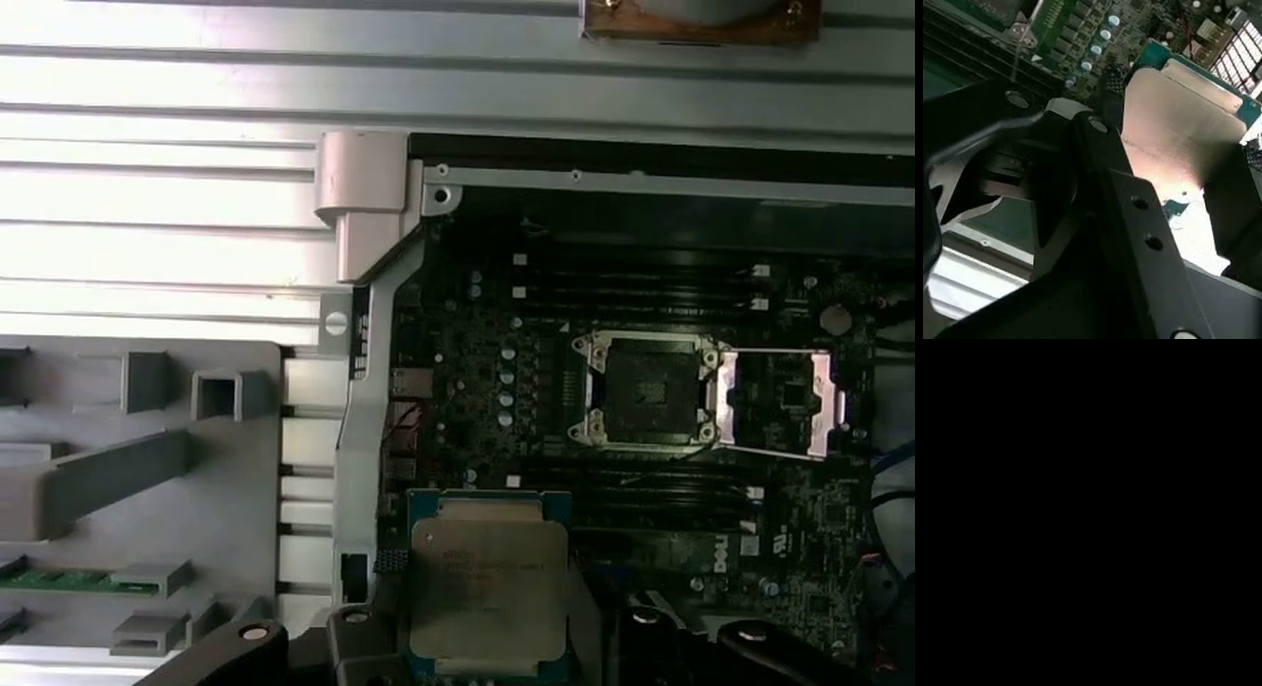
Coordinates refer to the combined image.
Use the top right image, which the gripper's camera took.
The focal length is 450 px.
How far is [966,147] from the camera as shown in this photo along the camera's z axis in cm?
9.0

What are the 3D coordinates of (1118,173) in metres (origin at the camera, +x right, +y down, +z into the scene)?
(0.005, 0.001, 0.091)

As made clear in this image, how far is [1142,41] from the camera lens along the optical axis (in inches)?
13.29

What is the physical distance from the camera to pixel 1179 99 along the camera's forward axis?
138 mm

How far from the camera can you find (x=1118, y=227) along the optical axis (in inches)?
3.07

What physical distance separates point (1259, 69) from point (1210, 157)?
8.3cm

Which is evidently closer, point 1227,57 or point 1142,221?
point 1142,221

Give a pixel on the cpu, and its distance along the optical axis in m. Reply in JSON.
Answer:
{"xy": [1179, 131], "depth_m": 0.144}

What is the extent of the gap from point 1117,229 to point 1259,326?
0.032 m

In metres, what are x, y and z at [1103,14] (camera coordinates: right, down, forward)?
(0.008, -0.114, 0.330)

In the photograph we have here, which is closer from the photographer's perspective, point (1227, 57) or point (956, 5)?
point (1227, 57)

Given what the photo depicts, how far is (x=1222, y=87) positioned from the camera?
0.138 meters

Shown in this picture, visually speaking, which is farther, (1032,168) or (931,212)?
(1032,168)

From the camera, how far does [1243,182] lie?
0.135 metres

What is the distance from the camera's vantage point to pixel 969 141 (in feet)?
0.298

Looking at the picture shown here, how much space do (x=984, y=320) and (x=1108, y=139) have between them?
0.053 m

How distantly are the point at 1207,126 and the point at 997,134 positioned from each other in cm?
7.3

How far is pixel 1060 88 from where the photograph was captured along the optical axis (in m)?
0.362
